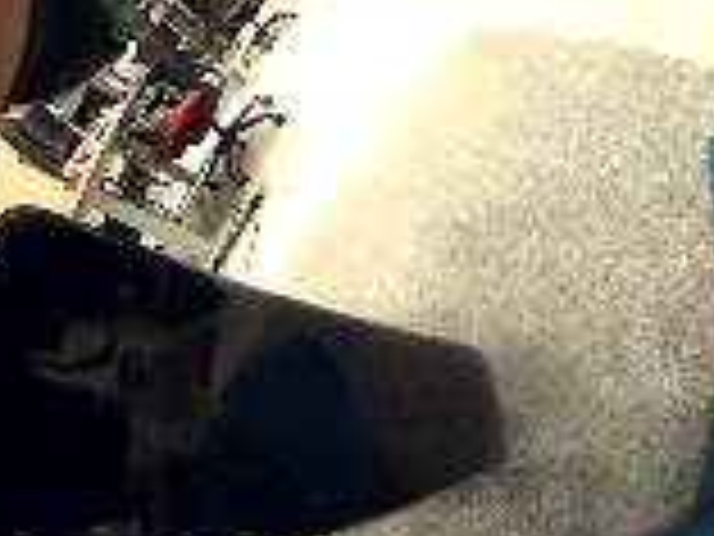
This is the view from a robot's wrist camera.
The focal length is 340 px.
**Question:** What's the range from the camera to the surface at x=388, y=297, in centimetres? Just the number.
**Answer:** 17.7

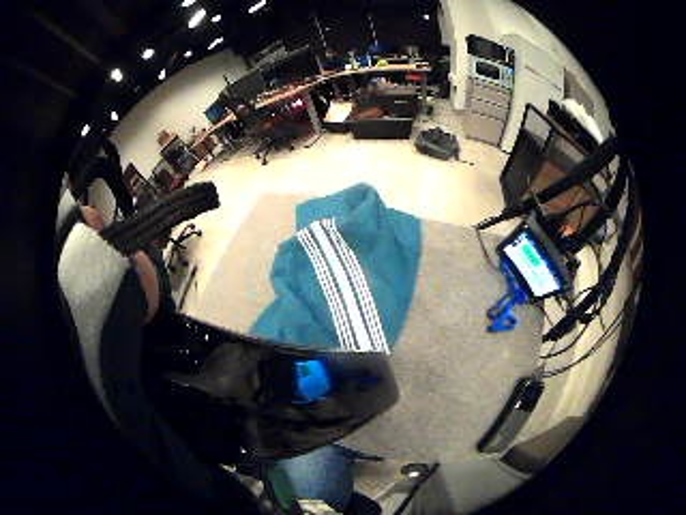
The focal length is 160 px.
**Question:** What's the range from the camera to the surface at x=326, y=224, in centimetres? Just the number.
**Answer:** 23.9

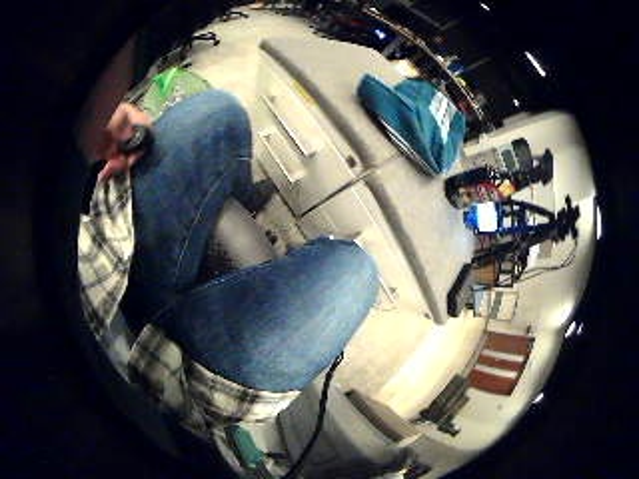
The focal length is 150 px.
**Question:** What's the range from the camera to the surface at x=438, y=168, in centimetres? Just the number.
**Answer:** 20.9

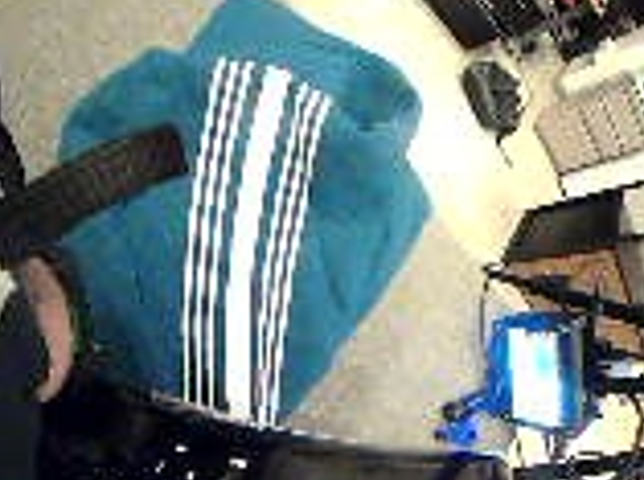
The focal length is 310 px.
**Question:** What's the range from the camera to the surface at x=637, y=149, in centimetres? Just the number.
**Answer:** 118.3

